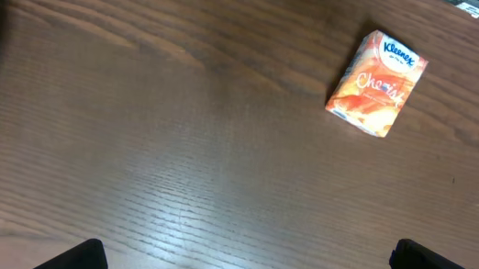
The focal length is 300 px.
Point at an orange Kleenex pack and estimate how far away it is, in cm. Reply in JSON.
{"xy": [385, 69], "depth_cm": 24.0}
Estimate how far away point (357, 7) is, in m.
0.265
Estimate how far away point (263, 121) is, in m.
0.268
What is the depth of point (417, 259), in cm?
7.9
